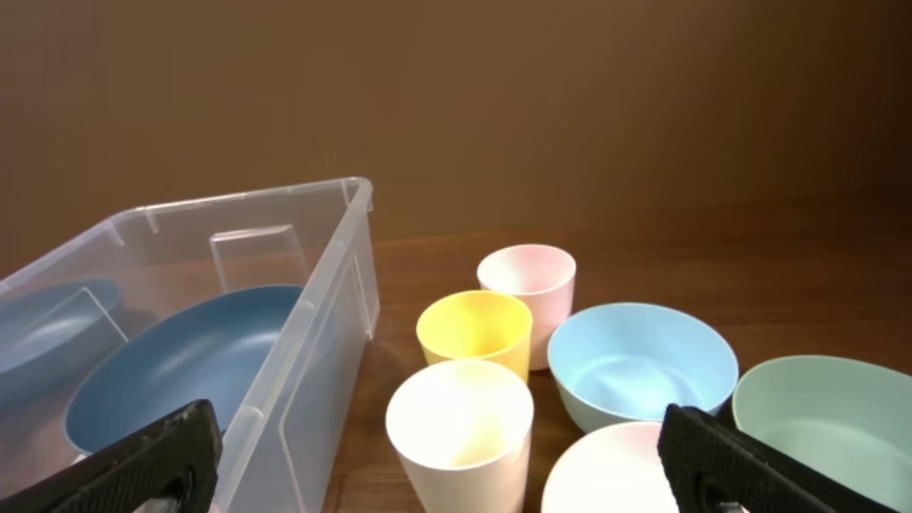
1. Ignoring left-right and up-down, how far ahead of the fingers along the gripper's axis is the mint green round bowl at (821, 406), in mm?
153 mm
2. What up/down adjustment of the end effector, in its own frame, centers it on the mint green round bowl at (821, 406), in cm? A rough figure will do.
Down: 14 cm
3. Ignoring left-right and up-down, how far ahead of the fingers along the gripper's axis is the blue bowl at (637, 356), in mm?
226 mm
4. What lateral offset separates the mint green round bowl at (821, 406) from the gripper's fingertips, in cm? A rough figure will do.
Right: 23 cm
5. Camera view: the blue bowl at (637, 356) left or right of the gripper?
Right
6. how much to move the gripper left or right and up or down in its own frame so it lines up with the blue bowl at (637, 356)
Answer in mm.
Right: 145 mm; down: 153 mm
